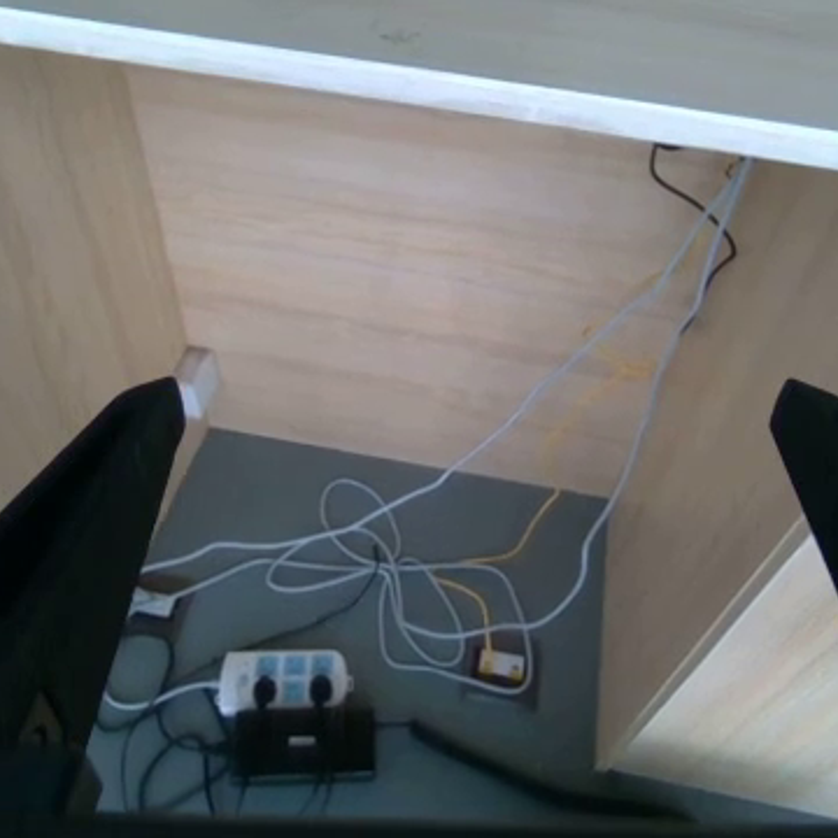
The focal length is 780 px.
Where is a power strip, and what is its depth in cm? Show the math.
Location: (294, 683)
Opposite edges: (218, 686), (351, 676)
Span in pixels = sqrt((351 - 218)^2 + (686 - 676)^2) = 133 px
True span: about 18.8 cm
Distance = focal length * true span / span in pixels = 780 * 18.8 / 133 = 110.3 cm
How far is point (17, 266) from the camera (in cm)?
76.2
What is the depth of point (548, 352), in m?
1.128
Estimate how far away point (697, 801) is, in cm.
106.5
